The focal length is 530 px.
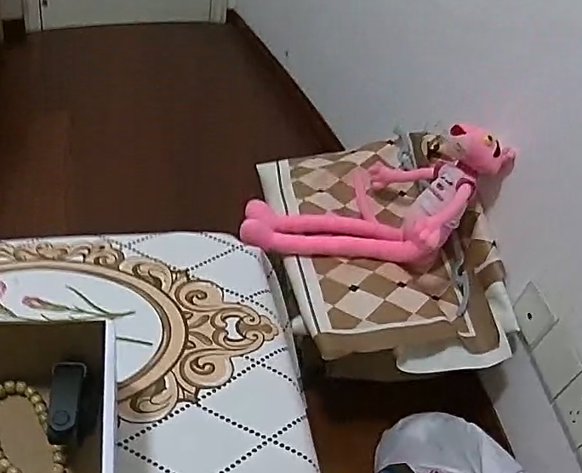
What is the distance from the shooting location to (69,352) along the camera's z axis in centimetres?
32.8

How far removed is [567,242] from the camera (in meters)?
0.718

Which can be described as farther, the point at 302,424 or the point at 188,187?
the point at 188,187

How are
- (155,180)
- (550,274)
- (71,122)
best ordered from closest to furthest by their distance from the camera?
(550,274), (155,180), (71,122)

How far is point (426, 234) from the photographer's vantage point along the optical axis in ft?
2.528

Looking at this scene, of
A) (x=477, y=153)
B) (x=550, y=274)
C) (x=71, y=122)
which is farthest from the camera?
(x=71, y=122)

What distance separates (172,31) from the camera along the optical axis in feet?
7.311

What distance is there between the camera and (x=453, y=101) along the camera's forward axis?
0.966m

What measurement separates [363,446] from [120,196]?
0.817 metres

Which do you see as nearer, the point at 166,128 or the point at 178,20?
the point at 166,128

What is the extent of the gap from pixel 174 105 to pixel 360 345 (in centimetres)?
118.2

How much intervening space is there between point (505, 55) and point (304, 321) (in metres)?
0.562

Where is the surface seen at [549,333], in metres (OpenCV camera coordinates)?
(0.416, 0.130, 0.750)

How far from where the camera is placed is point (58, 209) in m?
1.166

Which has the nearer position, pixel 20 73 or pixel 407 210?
pixel 407 210

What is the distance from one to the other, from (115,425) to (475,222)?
0.763 metres

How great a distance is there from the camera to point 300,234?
89.1 cm

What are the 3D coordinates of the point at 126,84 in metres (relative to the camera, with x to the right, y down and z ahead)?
(-0.549, -0.548, 1.735)

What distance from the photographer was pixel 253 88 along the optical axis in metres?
1.852

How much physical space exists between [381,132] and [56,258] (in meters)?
0.950

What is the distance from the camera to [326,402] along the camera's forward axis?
2.958 ft

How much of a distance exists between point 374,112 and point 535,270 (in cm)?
62.4

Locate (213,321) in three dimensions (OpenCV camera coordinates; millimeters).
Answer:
(-63, 71, 427)
